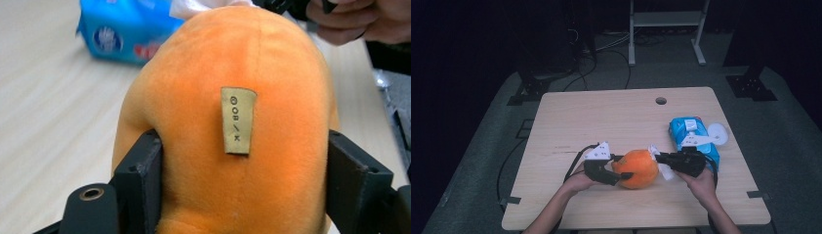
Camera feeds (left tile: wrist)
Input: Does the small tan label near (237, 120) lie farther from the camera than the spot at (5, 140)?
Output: Nope.
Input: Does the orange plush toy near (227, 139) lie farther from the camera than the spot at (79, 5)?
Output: Nope.
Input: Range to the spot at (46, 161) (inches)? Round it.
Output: 8 inches from the camera.
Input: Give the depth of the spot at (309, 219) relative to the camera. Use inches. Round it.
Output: 3 inches from the camera.
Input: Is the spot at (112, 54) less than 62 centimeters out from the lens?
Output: Yep.
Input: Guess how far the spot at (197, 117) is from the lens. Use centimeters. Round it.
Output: 8 centimeters.
